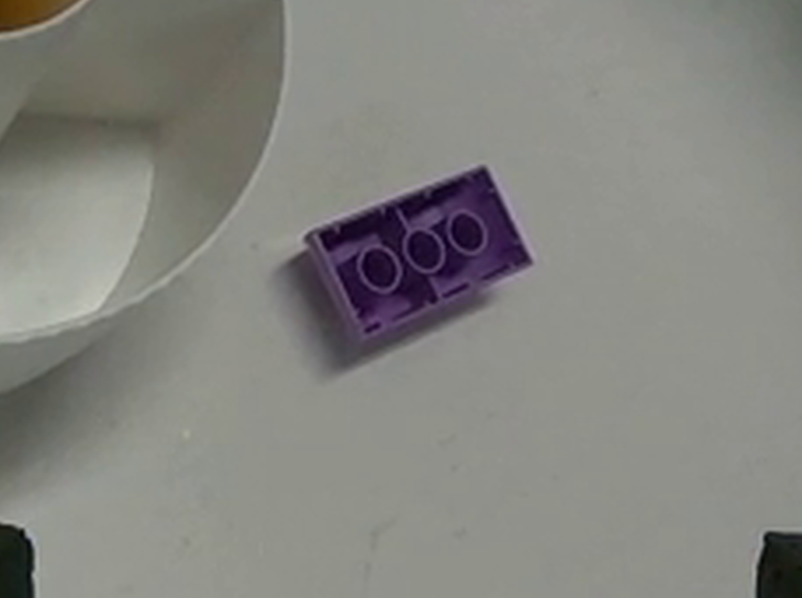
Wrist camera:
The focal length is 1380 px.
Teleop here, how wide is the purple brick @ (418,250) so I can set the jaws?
~3.2 cm
